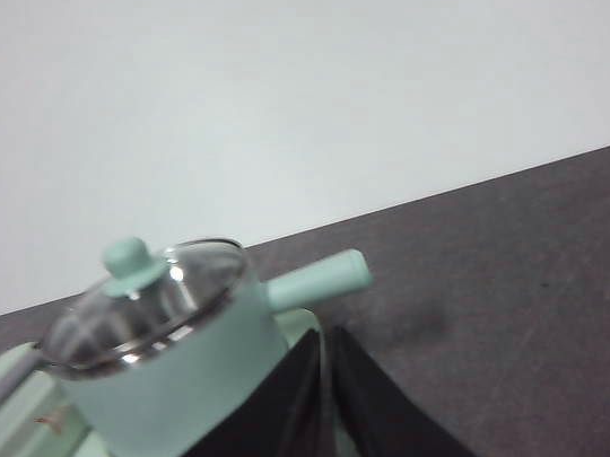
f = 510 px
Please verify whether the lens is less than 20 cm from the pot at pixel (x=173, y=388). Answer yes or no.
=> no
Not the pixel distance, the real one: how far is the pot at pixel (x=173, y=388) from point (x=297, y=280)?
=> 11.3 cm
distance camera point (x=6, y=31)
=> 75.0 cm
